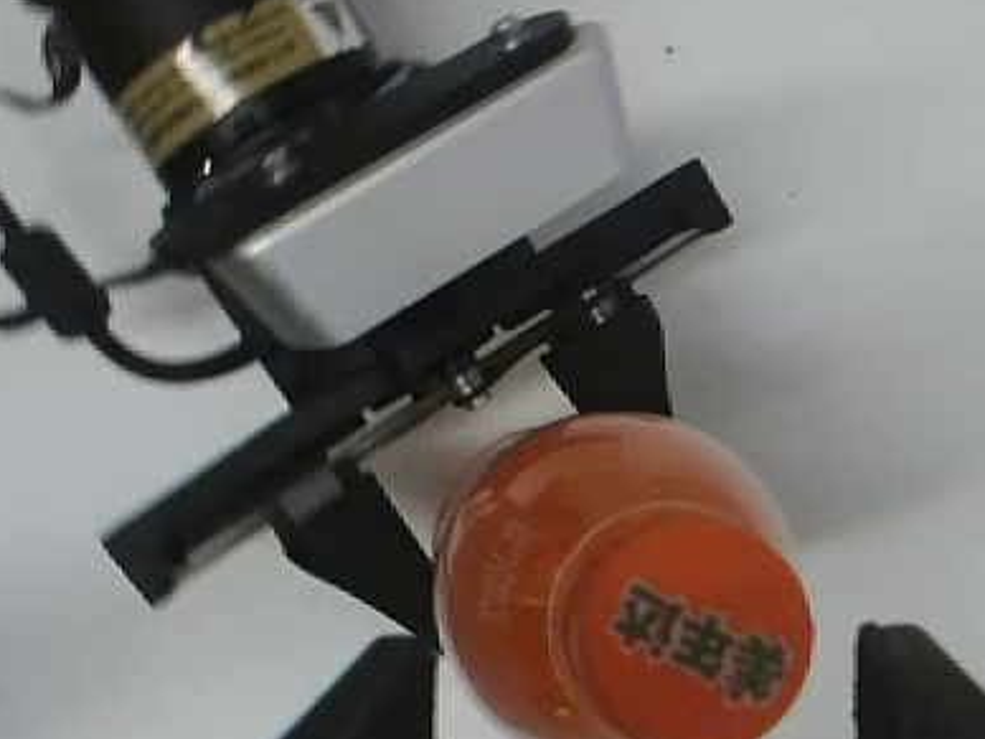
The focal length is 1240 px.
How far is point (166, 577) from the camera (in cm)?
27.7
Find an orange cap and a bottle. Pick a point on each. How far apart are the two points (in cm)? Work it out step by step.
Orange cap: pixel (686, 620), depth ≈ 14.8 cm
Bottle: pixel (618, 587), depth ≈ 14.7 cm
Difference in the image plane ≈ 0.9 cm
Depth difference = 14.8 - 14.7 = 0.1 cm
Straight-line distance = √(difference in the image plane² + depth difference²) = √(0.9² + 0.1²) = 0.9 cm
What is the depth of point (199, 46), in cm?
25.3
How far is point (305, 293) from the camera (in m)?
0.203
